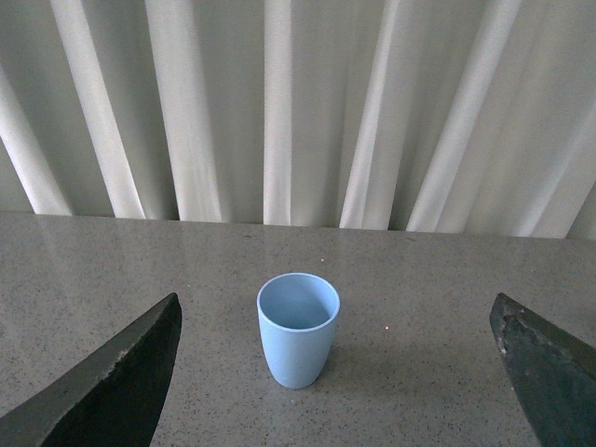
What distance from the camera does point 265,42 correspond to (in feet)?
1.56

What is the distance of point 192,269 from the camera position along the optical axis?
1.783 feet

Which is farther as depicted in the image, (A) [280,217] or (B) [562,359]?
(A) [280,217]

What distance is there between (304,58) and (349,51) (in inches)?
3.08

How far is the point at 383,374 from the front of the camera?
40.0 centimetres

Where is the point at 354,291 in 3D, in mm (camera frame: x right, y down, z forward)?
(78, 87, 513)

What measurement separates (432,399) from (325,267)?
0.24 meters

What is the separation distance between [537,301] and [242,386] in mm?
415

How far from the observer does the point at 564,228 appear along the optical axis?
2.098 feet

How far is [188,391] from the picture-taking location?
1.234 ft

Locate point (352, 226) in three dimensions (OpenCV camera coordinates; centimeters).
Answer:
(9.5, -0.4, 64.9)

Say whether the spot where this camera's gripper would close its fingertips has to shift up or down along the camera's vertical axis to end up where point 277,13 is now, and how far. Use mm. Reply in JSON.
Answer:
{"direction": "up", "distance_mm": 285}

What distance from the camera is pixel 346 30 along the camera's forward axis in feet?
1.67

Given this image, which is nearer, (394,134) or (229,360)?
(229,360)

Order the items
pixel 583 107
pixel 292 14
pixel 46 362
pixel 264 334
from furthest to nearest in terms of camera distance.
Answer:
1. pixel 583 107
2. pixel 292 14
3. pixel 46 362
4. pixel 264 334

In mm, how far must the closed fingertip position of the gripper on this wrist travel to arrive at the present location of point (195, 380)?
338

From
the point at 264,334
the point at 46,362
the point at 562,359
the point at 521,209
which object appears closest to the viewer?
the point at 562,359

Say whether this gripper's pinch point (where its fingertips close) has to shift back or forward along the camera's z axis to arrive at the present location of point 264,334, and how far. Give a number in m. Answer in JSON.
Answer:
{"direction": "forward", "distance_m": 0.242}

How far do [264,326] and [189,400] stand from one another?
121 millimetres

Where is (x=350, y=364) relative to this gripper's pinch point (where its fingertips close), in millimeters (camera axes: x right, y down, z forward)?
(50, 129, 309)

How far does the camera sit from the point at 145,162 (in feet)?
1.99

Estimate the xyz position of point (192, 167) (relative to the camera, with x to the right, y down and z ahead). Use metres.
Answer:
(-0.169, -0.099, 0.595)

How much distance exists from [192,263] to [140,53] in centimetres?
31.4

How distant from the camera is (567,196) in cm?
59.6

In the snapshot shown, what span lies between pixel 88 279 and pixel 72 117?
27.1cm

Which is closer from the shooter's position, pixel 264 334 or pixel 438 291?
pixel 264 334

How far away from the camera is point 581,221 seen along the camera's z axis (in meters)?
0.64
